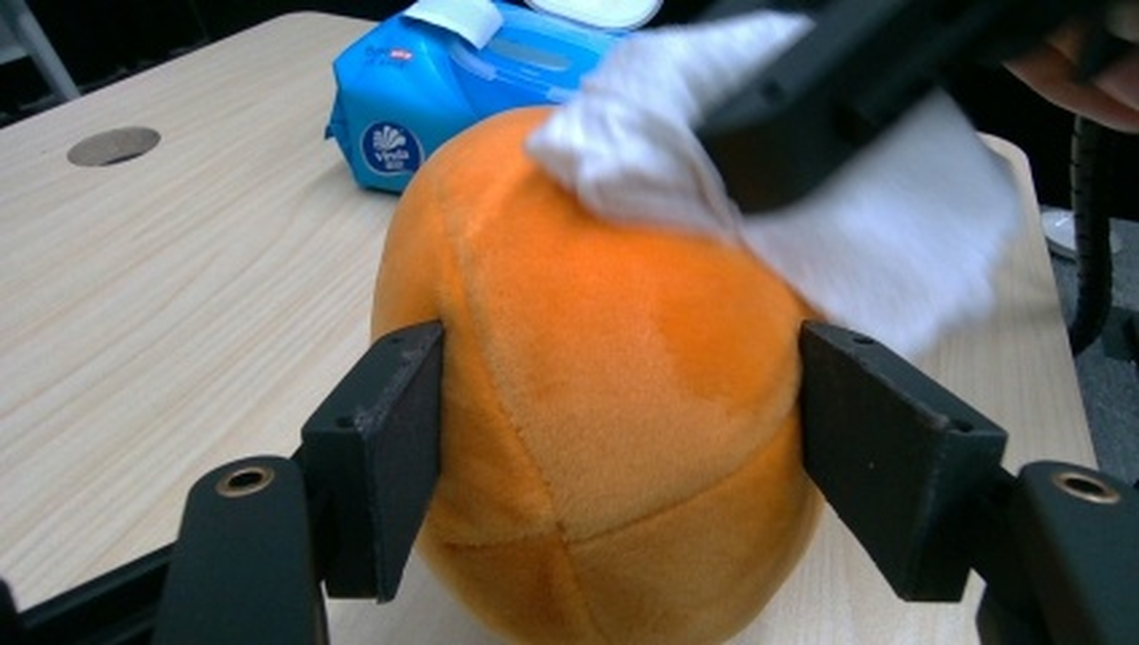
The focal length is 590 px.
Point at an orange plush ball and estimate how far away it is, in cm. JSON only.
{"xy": [619, 528], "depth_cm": 7.6}
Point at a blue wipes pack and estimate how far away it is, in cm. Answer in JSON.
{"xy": [425, 84], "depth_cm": 27.3}
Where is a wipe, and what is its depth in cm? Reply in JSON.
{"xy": [885, 248], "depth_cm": 9.8}
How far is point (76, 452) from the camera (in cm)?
20.4
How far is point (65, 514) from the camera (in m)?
0.189
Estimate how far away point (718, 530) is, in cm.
8.1
